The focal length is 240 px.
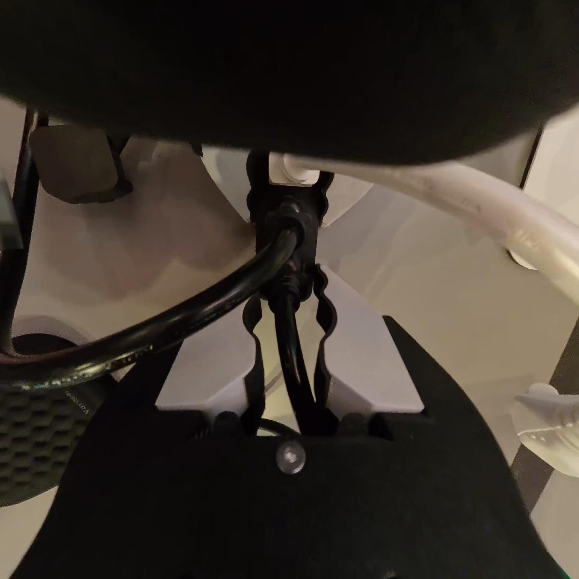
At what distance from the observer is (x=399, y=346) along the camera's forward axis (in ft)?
0.264

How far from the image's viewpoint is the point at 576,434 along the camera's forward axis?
0.068 meters

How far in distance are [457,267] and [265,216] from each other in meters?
0.152

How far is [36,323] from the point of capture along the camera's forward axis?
18.7cm

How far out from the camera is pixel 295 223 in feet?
0.367

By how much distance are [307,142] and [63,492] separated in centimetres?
7.6

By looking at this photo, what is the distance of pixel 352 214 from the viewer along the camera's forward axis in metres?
0.169

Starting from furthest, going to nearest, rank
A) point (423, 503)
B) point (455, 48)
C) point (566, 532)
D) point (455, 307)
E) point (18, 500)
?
1. point (566, 532)
2. point (18, 500)
3. point (455, 307)
4. point (423, 503)
5. point (455, 48)

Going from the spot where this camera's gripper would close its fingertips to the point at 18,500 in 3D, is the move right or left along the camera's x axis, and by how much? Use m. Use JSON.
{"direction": "left", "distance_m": 0.239}

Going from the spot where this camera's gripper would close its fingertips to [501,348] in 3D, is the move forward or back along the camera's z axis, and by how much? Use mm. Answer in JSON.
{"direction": "forward", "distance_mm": 52}

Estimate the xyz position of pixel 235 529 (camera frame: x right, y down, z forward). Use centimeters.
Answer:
(-0.9, 4.0, 4.1)

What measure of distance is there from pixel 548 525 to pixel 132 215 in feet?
1.726

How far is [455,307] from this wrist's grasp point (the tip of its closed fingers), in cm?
14.0

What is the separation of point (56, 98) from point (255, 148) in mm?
22

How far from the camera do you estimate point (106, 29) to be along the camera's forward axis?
2.4 centimetres

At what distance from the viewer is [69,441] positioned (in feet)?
0.649

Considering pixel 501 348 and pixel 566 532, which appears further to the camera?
pixel 566 532

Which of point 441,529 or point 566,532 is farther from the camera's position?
point 566,532

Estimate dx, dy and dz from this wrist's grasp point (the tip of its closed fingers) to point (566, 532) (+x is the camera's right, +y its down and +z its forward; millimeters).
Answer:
(321, 297, 129)

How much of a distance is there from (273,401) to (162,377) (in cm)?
16.5

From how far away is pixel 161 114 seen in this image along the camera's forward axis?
0.029 m

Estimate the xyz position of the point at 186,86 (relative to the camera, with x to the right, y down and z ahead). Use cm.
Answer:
(-1.1, -2.2, 2.7)

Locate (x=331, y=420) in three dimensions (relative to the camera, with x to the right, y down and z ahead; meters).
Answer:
(0.015, 0.045, 0.084)

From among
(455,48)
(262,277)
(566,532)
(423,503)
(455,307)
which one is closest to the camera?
(455,48)

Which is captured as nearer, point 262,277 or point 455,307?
point 262,277

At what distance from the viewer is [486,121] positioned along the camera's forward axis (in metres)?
0.025

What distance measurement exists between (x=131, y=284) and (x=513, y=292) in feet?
0.960
